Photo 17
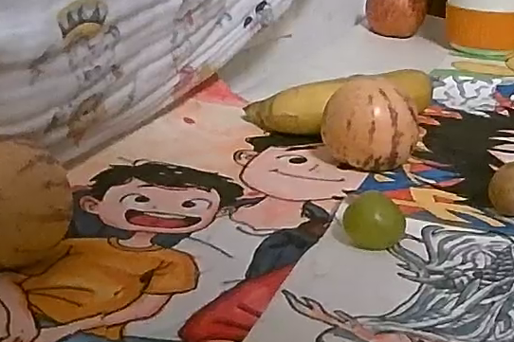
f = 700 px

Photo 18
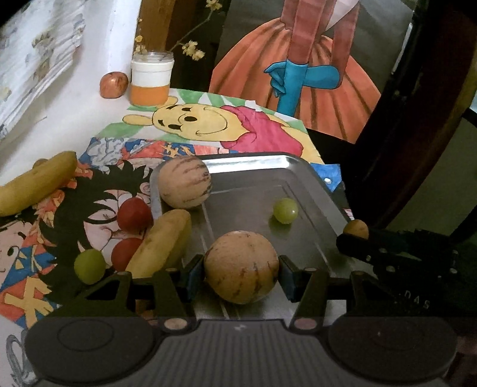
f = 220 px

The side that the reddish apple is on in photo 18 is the left.
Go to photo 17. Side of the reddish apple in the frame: right.
